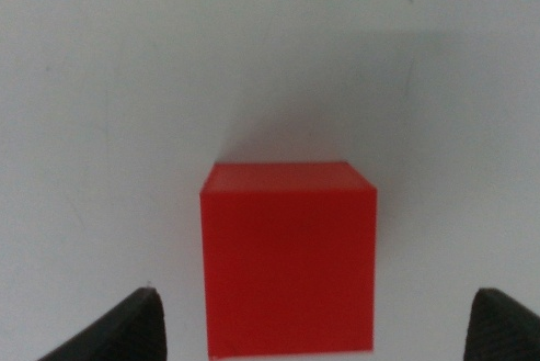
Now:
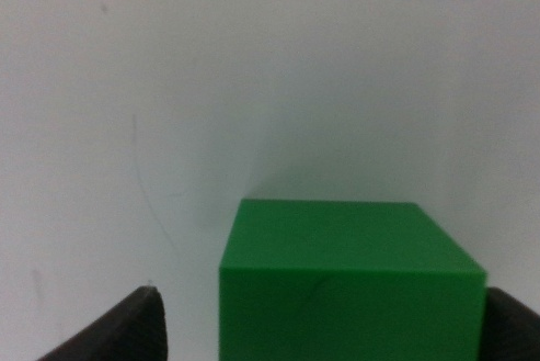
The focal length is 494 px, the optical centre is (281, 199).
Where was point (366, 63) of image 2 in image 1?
out of view
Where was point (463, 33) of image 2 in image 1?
out of view
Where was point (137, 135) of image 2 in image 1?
out of view
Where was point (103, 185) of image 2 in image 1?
out of view
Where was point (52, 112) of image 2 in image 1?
out of view
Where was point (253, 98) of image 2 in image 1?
out of view
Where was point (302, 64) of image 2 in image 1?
out of view
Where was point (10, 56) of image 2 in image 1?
out of view
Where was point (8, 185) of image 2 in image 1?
out of view
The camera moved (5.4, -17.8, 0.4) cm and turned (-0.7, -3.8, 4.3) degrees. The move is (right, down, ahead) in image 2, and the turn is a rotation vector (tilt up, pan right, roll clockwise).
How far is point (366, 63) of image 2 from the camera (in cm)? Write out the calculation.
In image 1: out of view, so can't triangulate
Depth by eye: about 12.9 cm
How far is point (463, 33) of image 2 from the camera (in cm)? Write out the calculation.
In image 1: out of view, so can't triangulate
Depth by eye: about 12.8 cm
